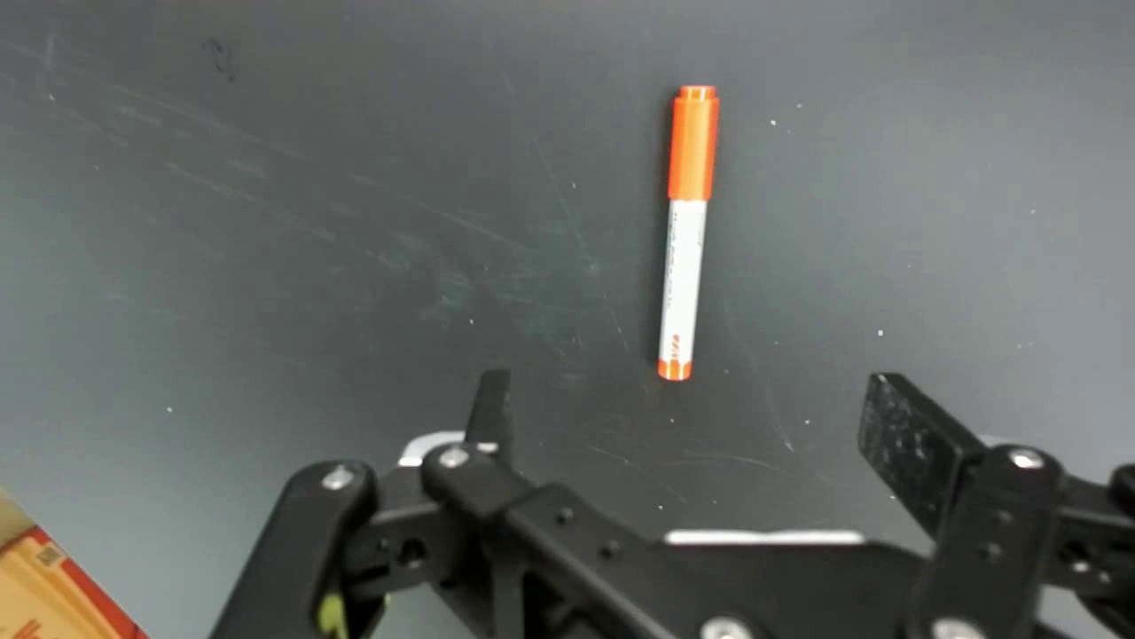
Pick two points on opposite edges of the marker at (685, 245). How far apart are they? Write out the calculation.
Physical size ≈ 13.8 cm
Edge pixels: (676, 379), (697, 86)
Apparent size = √((697 − 676)² + (379 − 86)²) = 294 px
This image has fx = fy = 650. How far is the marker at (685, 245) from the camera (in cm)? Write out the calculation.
Depth = focal length × physical size / apparent size = 650 × 13.8 / 294 = 30.5 cm
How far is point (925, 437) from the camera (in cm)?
13.3
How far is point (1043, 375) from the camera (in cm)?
33.3
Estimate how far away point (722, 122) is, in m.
0.298
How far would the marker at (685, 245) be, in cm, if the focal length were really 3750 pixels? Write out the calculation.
Depth = focal length × physical size / apparent size = 3750 × 13.8 / 294 = 176.0 cm
